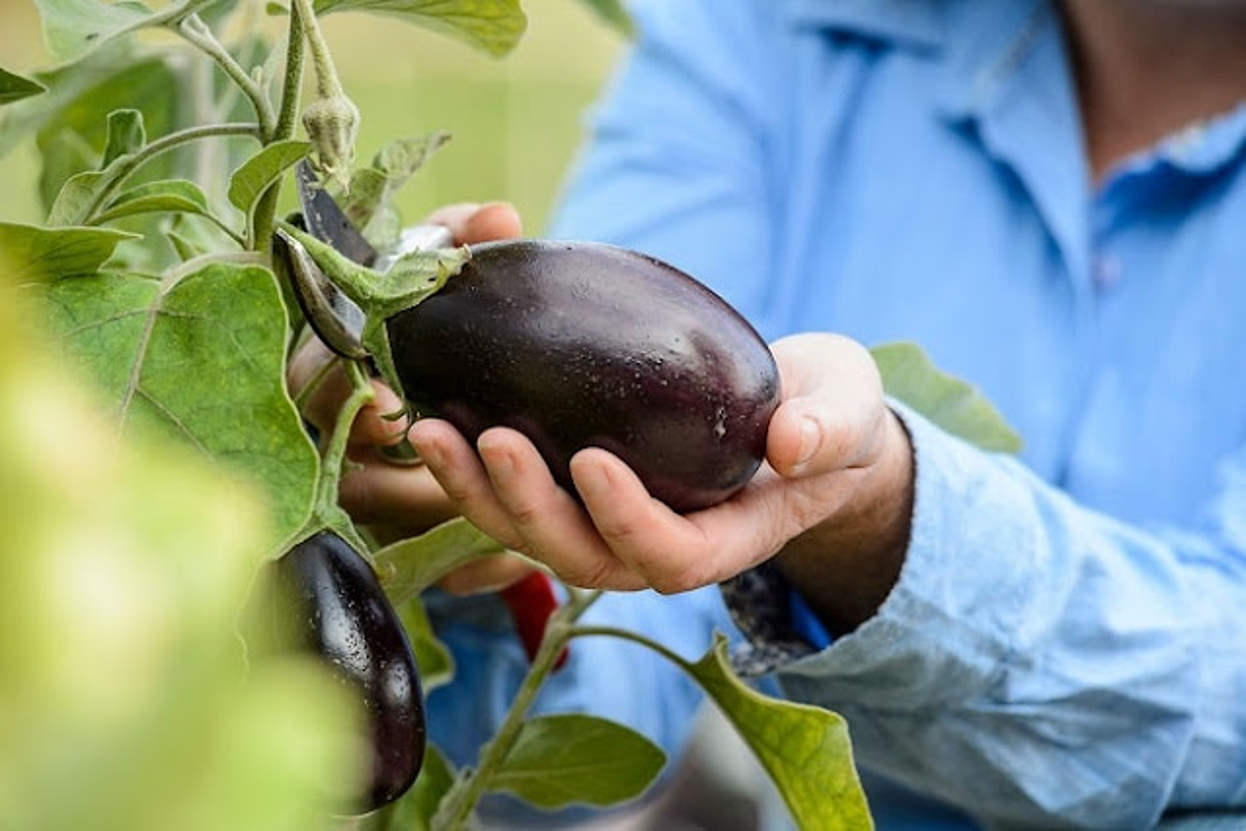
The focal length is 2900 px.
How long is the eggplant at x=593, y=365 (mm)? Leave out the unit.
124
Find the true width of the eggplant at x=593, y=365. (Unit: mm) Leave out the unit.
76
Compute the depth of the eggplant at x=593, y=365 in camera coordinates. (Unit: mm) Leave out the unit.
912
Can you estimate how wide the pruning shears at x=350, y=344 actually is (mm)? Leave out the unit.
51
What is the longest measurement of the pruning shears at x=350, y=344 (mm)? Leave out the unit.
188
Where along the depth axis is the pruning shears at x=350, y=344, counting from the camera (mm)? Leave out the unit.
962
